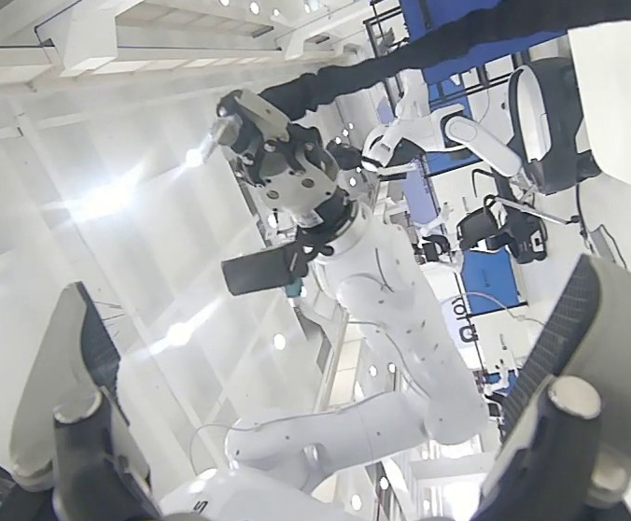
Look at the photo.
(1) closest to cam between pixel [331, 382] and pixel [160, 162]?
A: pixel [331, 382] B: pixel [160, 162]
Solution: B
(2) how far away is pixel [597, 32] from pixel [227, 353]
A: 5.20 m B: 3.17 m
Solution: A
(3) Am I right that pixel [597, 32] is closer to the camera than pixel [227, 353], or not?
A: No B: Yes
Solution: B
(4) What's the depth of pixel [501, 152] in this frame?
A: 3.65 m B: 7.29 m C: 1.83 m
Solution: C
